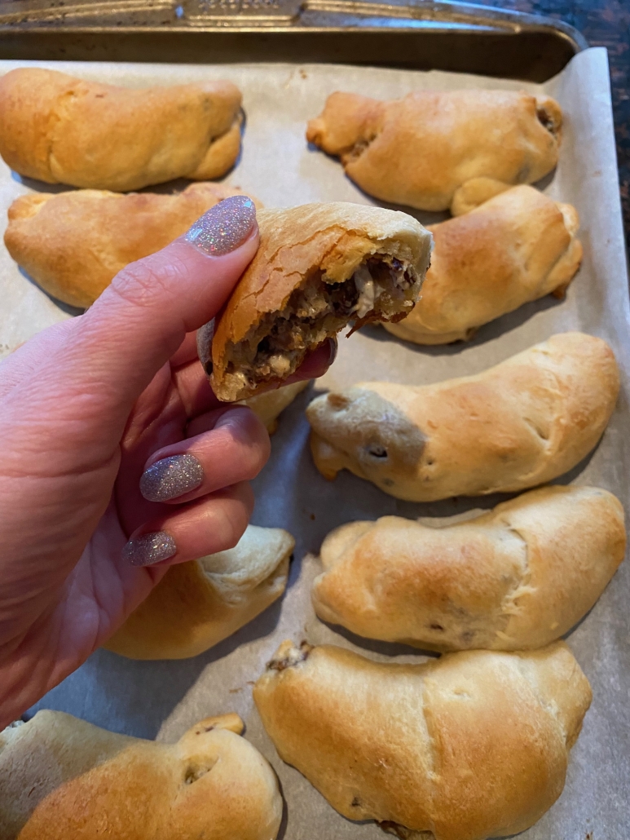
1. How far into the scene is the baked dough at (x=475, y=572), counting from the camera?
228 millimetres
2. How wide is the baked dough at (x=475, y=572), for grasping purposes?
45 millimetres
3. Length of the baked dough at (x=475, y=572)?
110 millimetres
